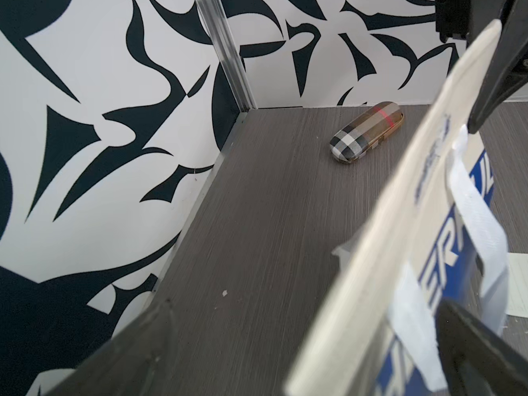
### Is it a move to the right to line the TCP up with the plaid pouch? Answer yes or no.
Yes

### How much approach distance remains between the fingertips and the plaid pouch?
That'd be 0.389 metres.

